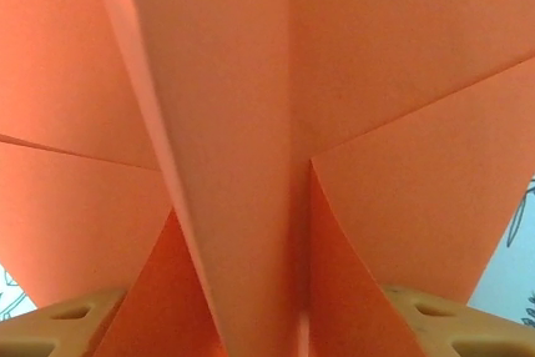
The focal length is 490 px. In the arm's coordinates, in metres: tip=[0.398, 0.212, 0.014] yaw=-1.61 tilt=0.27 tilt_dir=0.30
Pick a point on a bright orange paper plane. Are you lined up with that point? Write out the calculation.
Bright orange paper plane: at (261, 59)
Spot straight below the gripper: (252, 311)
Error right in the image ≈ 0.002 m
Error up in the image ≈ 0.048 m
Image right, in the arm's axes = (cos(yaw), sin(yaw)) = (cos(-1.61), sin(-1.61)) = (-0.039, -0.999)
Image up, in the arm's axes = (-sin(yaw), cos(yaw)) = (0.999, -0.039)
Move = error right × image right + error up × image up = 0.002 × (-0.039, -0.999) + 0.048 × (0.999, -0.039) = (0.048, -0.004) m
New position = tip + move = (0.398, 0.212) + (0.048, -0.004) = (0.446, 0.208) m
Length of the move = √(0.048² + (-0.004)²) = 0.048 m
Lined up (within 0.02 m)? 0.048 ≥ 0.02, so no
